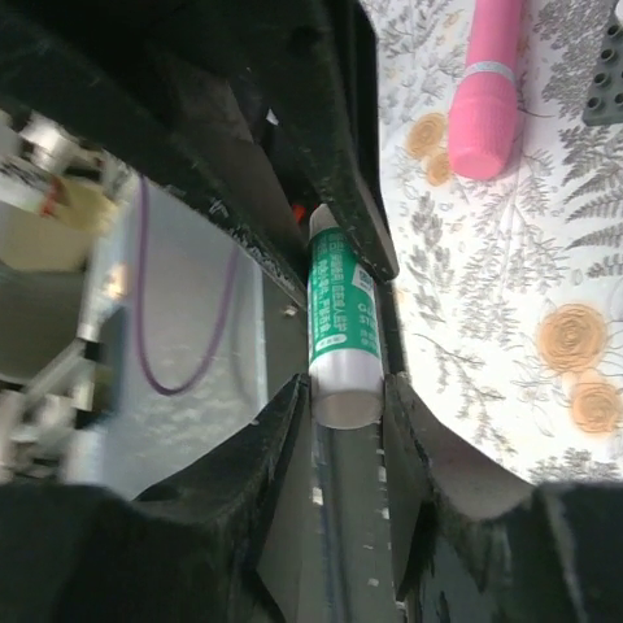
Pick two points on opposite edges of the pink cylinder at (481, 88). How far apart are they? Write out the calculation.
Physical size ≈ 3.6 cm
Edges: (458, 87), (514, 90)
Apparent size = √((514 − 458)² + (90 − 87)²) = 56 px
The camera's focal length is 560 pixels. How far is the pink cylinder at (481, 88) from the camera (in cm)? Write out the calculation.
Depth = focal length × physical size / apparent size = 560 × 3.6 / 56 = 36.0 cm
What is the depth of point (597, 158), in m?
0.333
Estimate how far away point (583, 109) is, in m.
0.349
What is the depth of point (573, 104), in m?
0.356
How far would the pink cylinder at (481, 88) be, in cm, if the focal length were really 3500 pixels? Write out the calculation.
Depth = focal length × physical size / apparent size = 3500 × 3.6 / 56 = 225.0 cm
